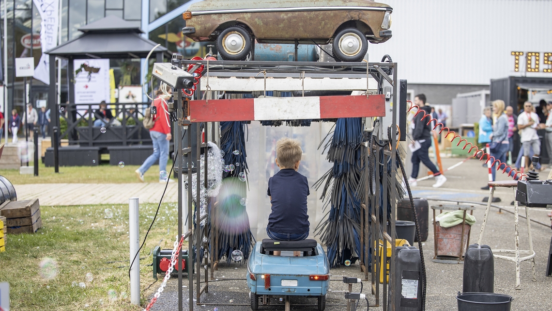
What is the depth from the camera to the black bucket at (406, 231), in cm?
555.9
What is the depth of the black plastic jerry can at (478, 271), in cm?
393.8
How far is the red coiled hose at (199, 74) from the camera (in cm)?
374.8
